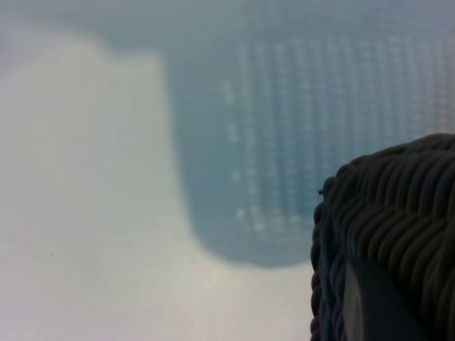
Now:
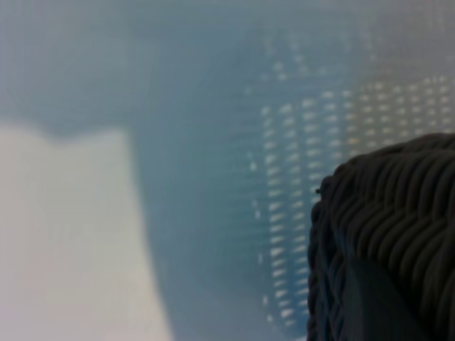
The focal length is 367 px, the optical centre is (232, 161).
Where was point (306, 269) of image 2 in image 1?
hidden
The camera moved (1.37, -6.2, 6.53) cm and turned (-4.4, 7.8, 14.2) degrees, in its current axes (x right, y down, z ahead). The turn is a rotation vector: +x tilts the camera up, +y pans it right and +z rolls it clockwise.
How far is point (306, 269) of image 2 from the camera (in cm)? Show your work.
Match in image 1: hidden, so can't triangulate
Depth ≈ 18.5 cm
